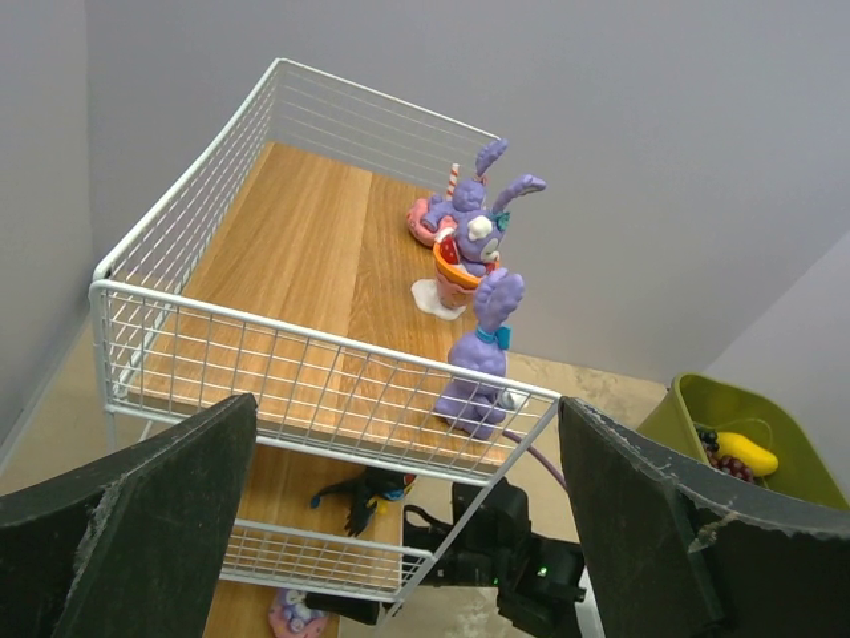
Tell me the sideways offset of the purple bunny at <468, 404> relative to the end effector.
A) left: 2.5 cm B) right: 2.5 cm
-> B) right: 2.5 cm
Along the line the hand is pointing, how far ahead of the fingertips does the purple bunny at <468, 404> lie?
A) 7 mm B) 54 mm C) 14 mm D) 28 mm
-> B) 54 mm
